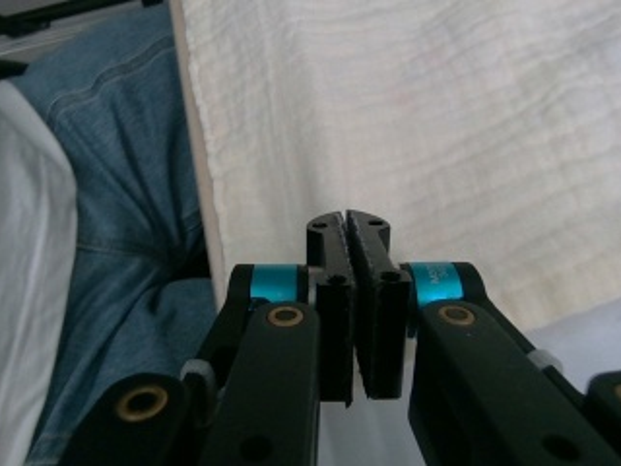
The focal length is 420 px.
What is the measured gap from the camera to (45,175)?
23.9cm

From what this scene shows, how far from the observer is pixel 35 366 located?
19.6 cm

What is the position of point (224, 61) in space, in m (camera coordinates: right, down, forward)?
(-0.036, -0.071, 0.174)

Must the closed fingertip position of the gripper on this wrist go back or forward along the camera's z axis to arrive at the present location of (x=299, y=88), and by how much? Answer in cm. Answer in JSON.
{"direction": "forward", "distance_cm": 4.7}

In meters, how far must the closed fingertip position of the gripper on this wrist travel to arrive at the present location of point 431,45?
0.10

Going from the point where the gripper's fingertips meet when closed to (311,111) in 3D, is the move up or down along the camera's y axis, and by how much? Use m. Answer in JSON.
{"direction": "up", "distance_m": 0.053}

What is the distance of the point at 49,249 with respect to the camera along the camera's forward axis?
8.64 inches

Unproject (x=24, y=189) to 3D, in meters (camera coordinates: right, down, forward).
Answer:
(-0.155, -0.024, 0.223)

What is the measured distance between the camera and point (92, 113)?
282 mm

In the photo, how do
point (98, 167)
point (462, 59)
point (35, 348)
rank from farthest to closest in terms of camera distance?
1. point (98, 167)
2. point (35, 348)
3. point (462, 59)

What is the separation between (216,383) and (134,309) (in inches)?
7.24

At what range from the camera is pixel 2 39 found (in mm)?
1206

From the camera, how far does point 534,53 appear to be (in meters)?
0.15

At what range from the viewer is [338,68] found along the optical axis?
16.3 cm

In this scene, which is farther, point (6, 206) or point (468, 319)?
point (6, 206)

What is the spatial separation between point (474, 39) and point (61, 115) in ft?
0.85

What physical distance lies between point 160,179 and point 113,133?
4.3 cm

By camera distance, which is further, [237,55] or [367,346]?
[237,55]

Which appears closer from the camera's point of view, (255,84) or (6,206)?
(255,84)

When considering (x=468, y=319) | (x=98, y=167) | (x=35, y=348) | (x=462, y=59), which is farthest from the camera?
(x=98, y=167)

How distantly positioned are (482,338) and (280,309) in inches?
1.28

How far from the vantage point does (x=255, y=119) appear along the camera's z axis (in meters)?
0.16

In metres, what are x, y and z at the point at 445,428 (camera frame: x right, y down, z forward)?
(0.021, 0.030, 0.065)

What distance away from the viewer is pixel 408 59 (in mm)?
162

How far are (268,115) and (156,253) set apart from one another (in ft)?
0.52

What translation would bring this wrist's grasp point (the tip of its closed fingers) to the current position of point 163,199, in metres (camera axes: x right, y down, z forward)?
(-0.108, -0.032, 0.178)

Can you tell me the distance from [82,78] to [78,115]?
0.03 meters
